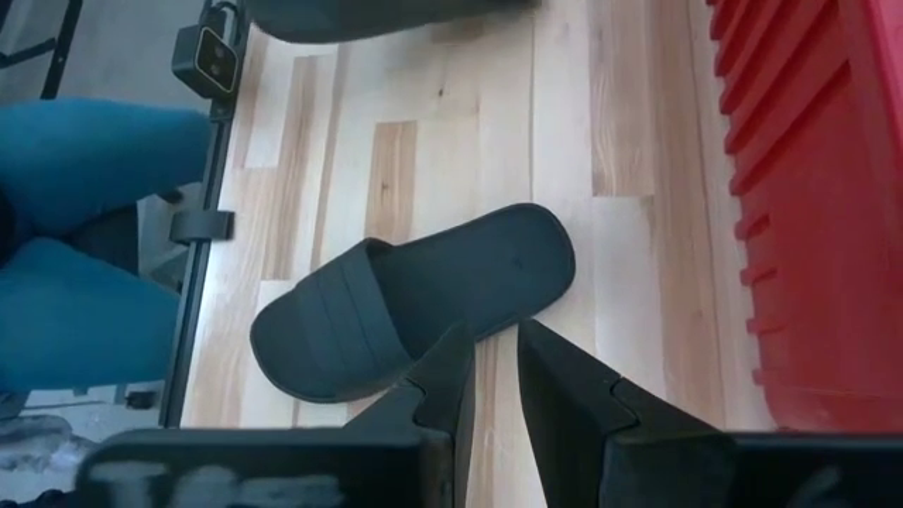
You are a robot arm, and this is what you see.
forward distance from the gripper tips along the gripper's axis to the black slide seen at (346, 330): 161 mm
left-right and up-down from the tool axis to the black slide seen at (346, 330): 79 mm left, then 91 mm down
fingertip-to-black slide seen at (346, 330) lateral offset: 79 mm left
